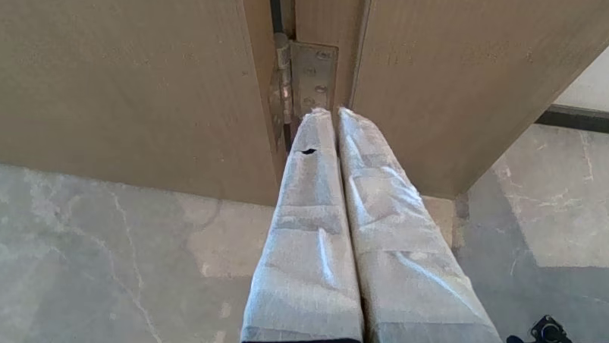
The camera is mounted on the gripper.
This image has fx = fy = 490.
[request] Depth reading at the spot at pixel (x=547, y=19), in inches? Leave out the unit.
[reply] 13.6
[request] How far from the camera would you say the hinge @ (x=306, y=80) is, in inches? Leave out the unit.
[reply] 19.7
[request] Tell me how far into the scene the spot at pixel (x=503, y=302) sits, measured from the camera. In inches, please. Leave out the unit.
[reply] 27.7
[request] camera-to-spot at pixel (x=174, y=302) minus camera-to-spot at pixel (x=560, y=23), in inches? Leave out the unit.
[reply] 13.4
